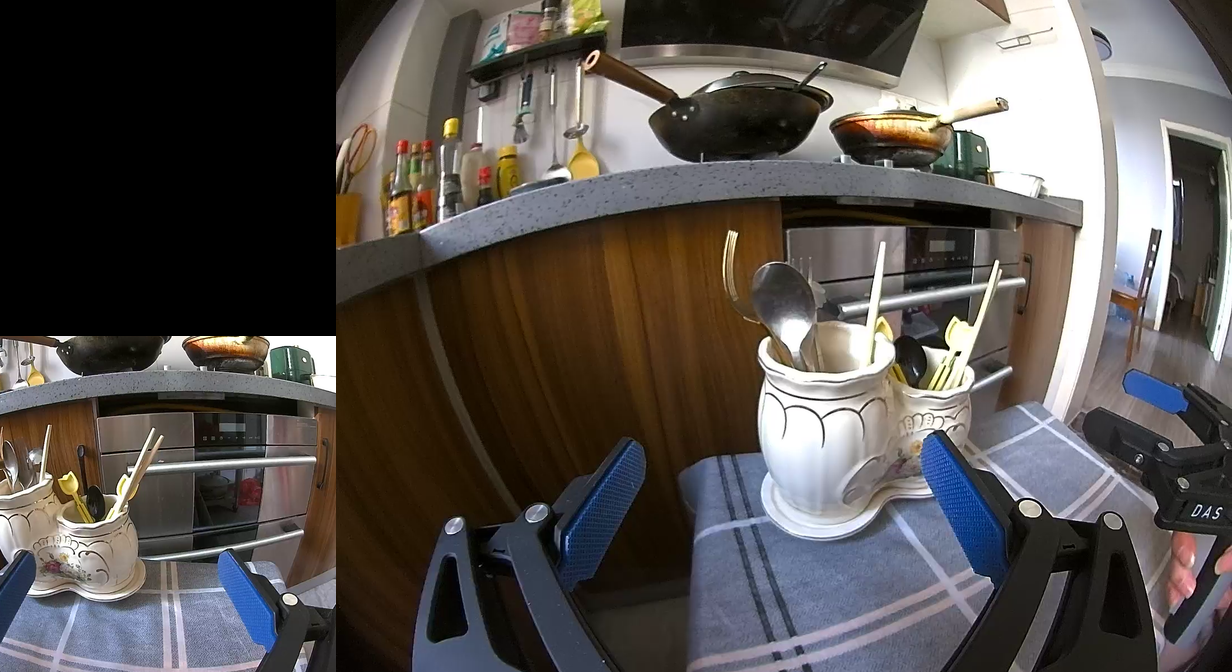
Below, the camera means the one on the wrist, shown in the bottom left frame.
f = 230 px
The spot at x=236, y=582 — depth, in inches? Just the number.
3.8
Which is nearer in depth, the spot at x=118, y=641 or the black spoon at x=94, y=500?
spot at x=118, y=641
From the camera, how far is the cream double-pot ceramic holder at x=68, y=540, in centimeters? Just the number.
21.6
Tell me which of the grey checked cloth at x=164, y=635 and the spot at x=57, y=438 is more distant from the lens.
spot at x=57, y=438
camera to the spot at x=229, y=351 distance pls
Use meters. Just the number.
0.571
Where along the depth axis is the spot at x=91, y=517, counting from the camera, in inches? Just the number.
10.3
